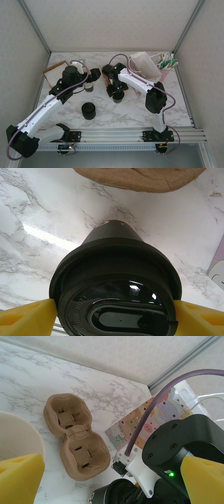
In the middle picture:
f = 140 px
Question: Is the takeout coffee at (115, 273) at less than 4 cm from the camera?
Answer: No.

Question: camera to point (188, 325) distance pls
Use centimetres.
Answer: 7.1 cm.

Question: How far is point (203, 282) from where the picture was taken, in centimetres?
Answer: 22.8 cm.

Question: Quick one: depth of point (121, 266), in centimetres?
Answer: 7.0 cm.

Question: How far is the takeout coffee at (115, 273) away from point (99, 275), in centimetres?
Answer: 0.8 cm.

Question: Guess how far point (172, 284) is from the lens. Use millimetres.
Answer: 89 mm.

